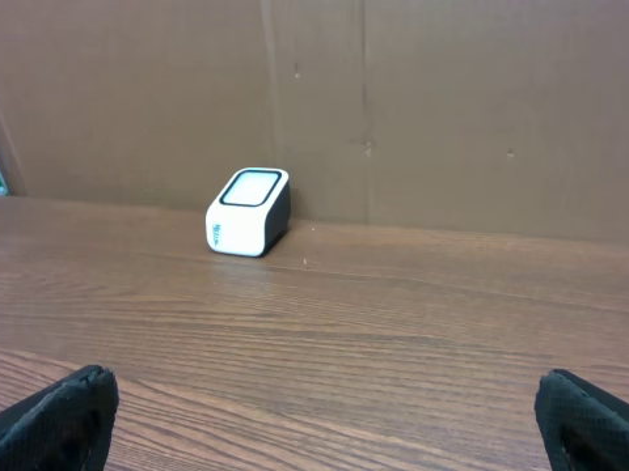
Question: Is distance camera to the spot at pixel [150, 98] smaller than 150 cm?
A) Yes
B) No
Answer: A

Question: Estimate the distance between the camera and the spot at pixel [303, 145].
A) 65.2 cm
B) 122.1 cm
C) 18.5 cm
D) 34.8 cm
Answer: A

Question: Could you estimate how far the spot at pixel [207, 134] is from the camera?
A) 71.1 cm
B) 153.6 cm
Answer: A

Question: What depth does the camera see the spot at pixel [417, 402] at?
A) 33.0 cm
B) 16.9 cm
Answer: A

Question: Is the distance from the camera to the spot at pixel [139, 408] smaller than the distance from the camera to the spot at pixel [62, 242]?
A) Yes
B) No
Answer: A

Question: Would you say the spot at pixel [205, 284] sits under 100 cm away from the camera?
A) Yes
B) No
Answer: A

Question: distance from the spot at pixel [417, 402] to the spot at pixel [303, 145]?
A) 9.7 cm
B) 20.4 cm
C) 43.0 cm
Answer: C

